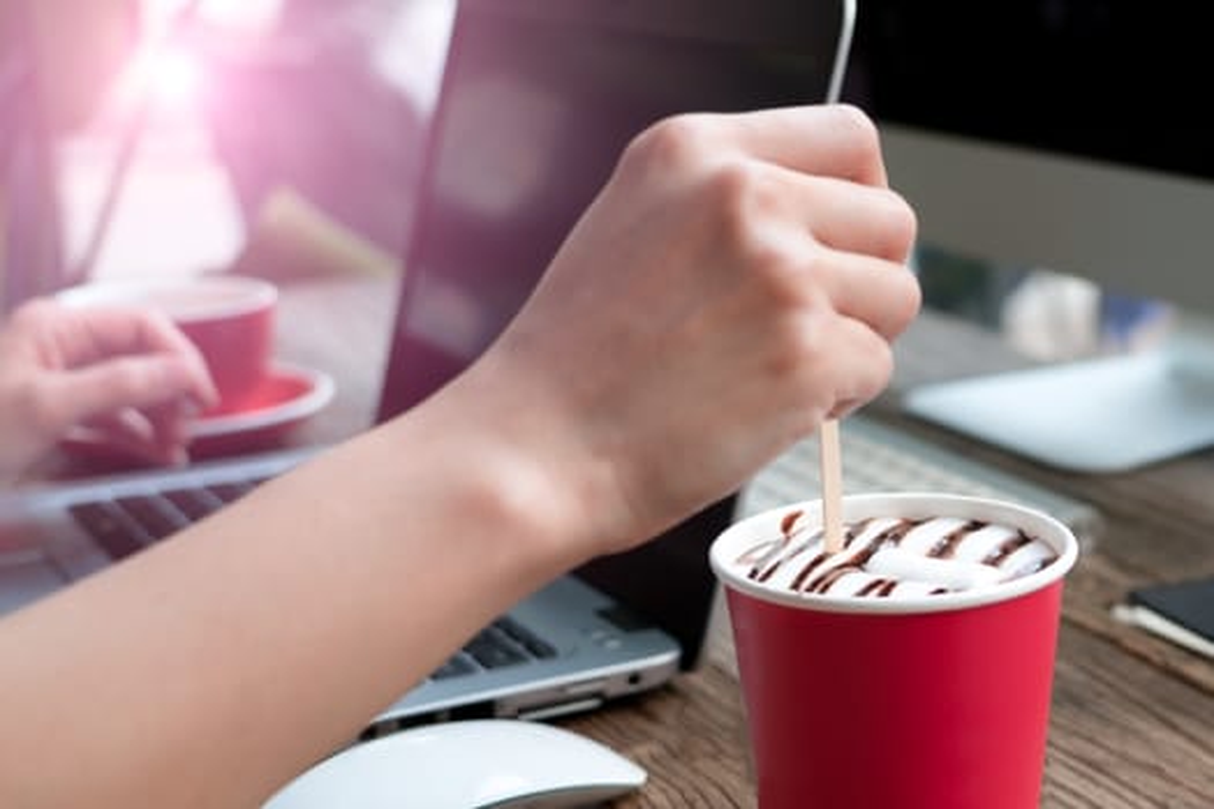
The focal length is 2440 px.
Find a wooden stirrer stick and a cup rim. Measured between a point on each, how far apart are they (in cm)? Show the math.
Wooden stirrer stick: at (831, 486), depth ≈ 62.4 cm
Cup rim: at (898, 507), depth ≈ 64.7 cm
Offset across the image ≈ 2.1 cm
Depth offset = 64.7 - 62.4 = 2.3 cm
Distance = √(offset across the image² + depth offset²) = √(2.1² + 2.3²) = 3.1 cm
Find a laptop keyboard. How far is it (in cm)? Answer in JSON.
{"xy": [200, 502], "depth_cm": 92.7}
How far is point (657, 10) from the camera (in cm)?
80.1
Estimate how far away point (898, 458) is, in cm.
94.1
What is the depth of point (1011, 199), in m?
1.03
